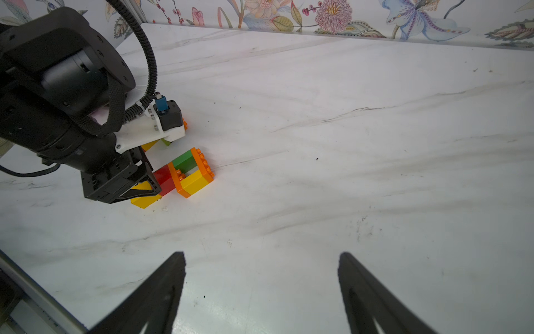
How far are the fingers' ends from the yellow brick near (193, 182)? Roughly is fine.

Roughly 10 in.

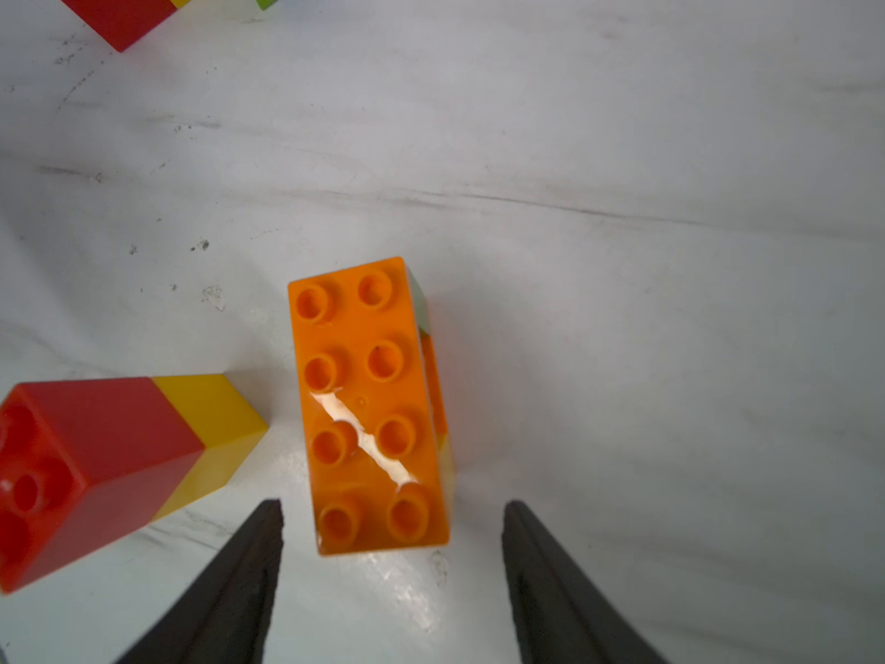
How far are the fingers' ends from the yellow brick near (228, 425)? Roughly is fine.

Roughly 3 in.

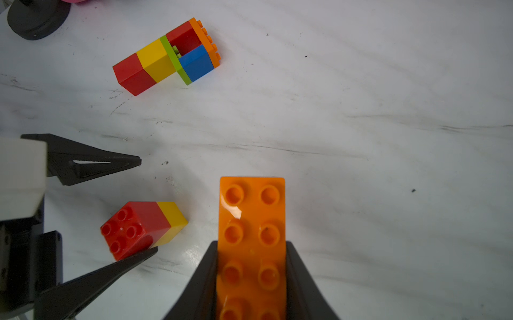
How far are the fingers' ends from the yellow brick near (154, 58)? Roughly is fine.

Roughly 10 in.

